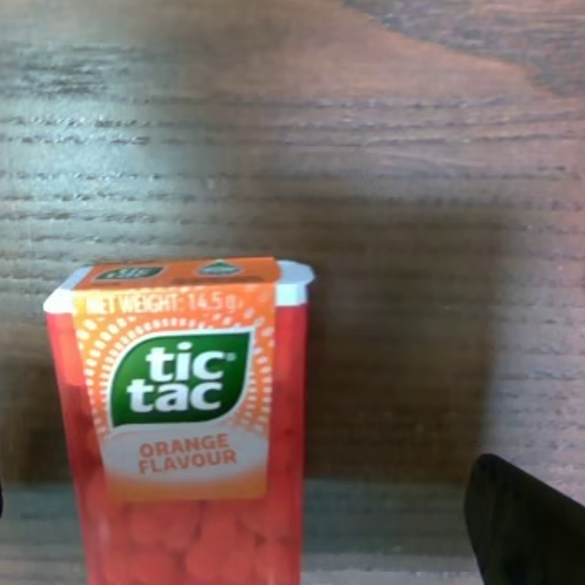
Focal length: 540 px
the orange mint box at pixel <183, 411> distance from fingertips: 2.5 cm.
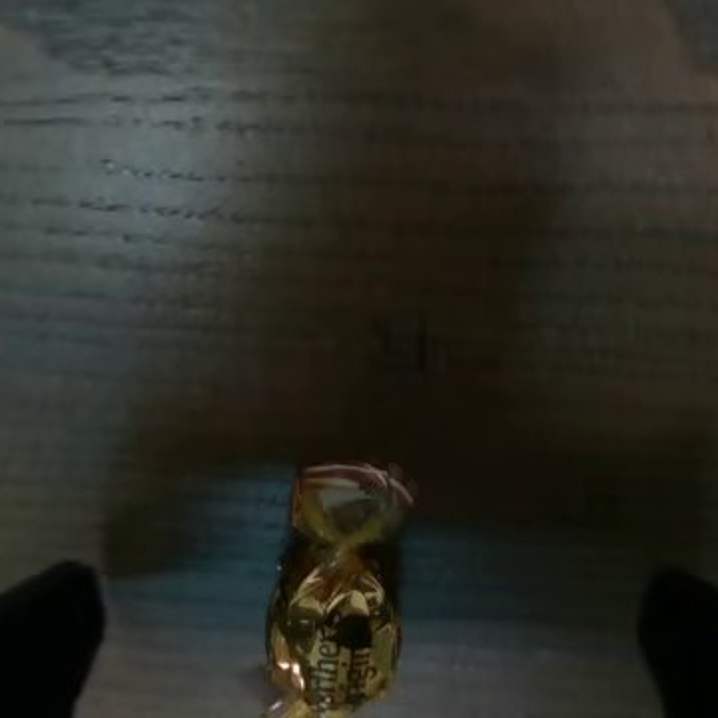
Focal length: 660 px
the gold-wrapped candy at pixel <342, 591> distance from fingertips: 0.9 cm.
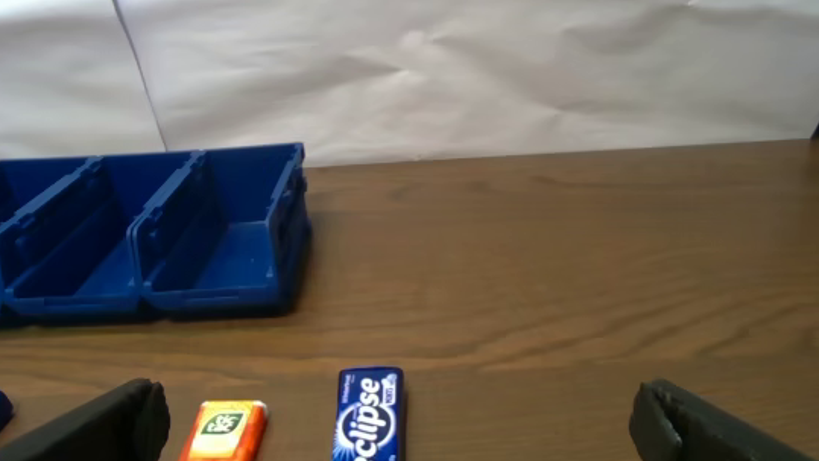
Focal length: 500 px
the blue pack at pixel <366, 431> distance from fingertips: 18.2 cm.
